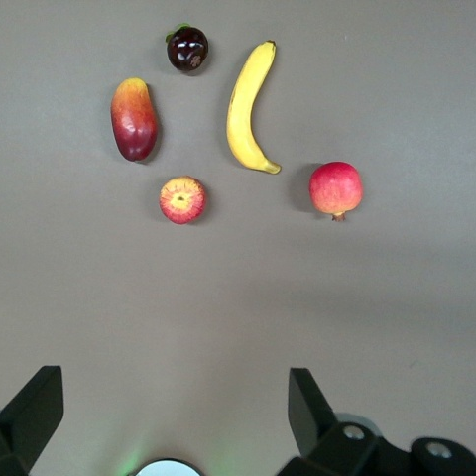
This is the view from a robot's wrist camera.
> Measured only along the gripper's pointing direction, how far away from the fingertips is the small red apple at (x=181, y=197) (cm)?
41.1 centimeters
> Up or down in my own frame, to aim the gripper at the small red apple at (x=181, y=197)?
up
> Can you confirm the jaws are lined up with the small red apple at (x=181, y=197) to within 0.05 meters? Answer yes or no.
no
